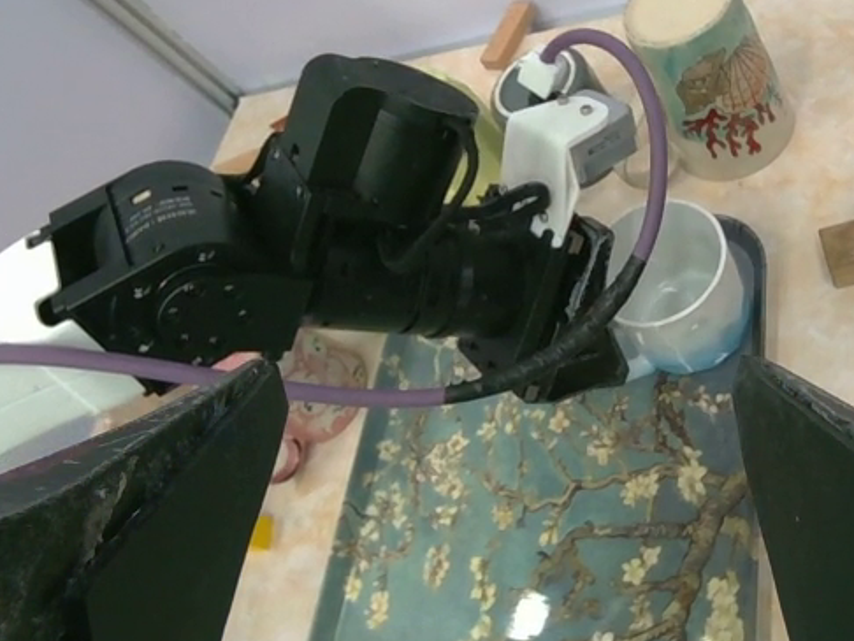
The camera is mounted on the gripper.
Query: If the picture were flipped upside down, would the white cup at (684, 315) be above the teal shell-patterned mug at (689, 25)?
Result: Yes.
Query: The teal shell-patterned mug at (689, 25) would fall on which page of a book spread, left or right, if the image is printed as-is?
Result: Right.
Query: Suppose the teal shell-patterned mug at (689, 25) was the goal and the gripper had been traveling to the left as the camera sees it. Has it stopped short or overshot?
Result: Overshot.
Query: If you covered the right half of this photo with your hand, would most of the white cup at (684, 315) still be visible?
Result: No.
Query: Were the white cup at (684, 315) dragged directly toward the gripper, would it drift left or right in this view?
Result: Left.
